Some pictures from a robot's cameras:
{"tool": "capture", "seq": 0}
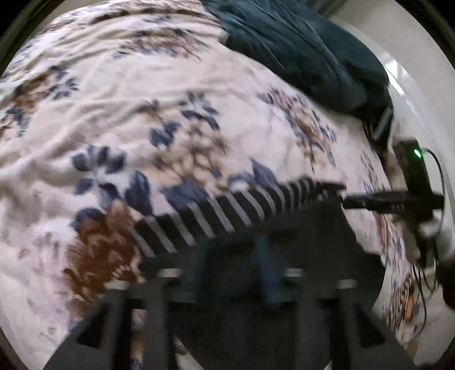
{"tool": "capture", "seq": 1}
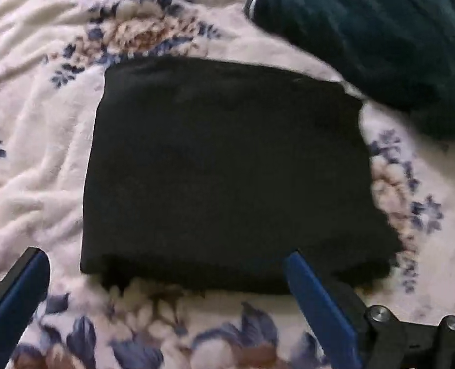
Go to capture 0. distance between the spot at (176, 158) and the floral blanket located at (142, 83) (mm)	153
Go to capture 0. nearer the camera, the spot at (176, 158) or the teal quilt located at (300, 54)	spot at (176, 158)
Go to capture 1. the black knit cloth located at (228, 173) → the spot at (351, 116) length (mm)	182
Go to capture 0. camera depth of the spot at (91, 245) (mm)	117
